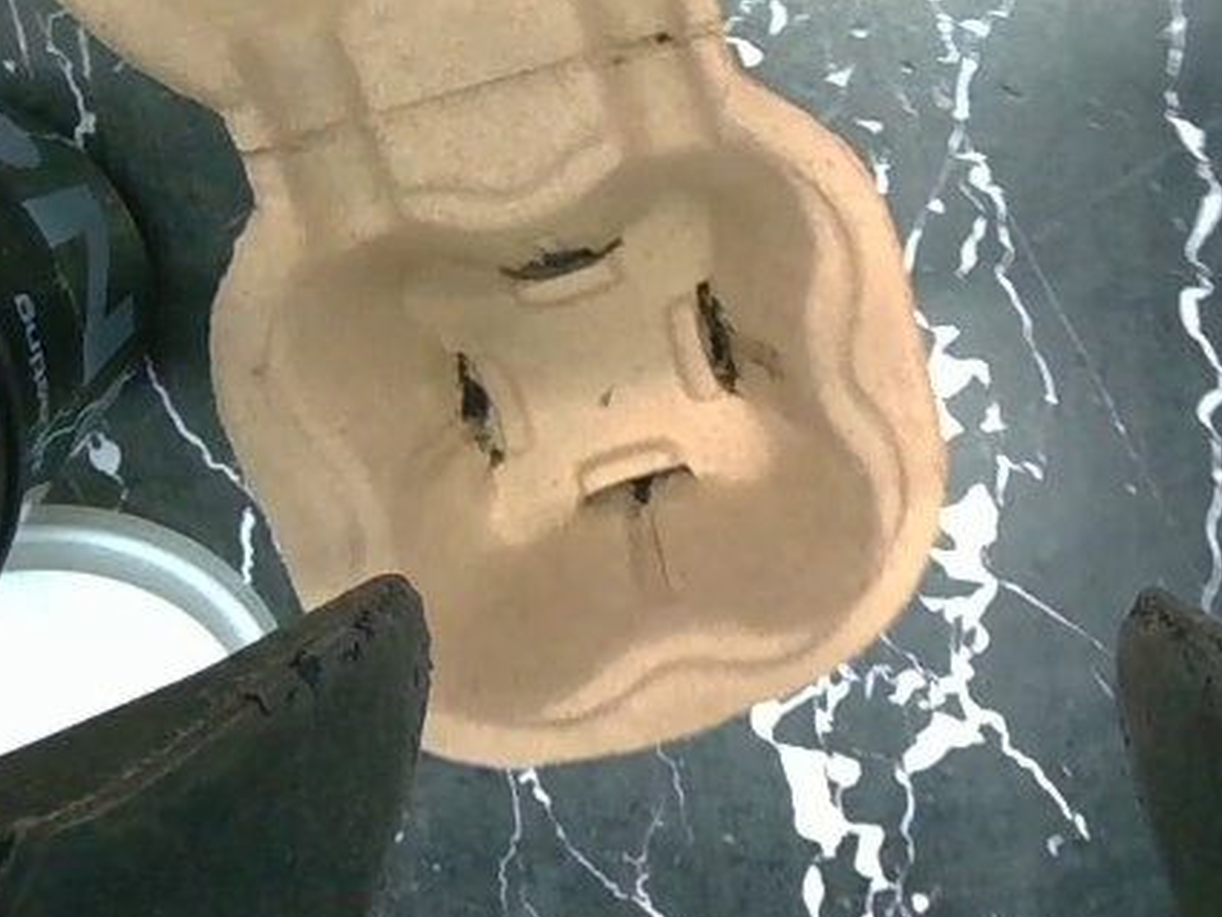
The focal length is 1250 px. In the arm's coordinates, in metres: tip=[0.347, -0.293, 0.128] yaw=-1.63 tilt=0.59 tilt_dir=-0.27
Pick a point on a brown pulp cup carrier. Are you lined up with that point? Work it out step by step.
Brown pulp cup carrier: pixel (577, 396)
Going straight down, the gripper lands at: (707, 415)
Error right in the picture ≈ -0.024 m
Error up in the picture ≈ 0.005 m
Picture right, in the arm's axes = (cos(yaw), sin(yaw)) = (cos(-1.63), sin(-1.63)) = (-0.059, -0.998)
Picture up, in the arm's axes = (-sin(yaw), cos(yaw)) = (0.998, -0.059)
Move = error right * picture right + error up * picture up = -0.024 * (-0.059, -0.998) + 0.005 * (0.998, -0.059) = (0.006, 0.024) m
Goal = tip + move = (0.347, -0.293) + (0.006, 0.024) = (0.353, -0.269) m
Length of the move = sqrt(0.006^2 + 0.024^2) = 0.025 m
Lined up (within 0.02 m)? 0.025 >= 0.02, so no
